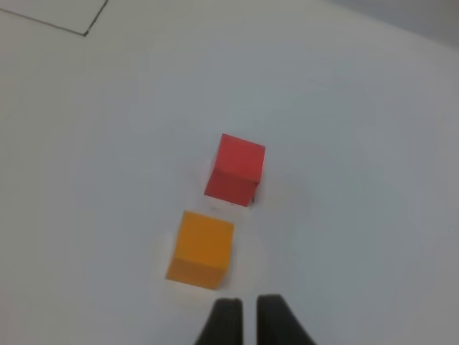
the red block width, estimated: 39 mm
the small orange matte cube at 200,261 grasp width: 40 mm
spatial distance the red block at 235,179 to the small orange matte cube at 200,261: 86 mm
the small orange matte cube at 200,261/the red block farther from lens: the red block
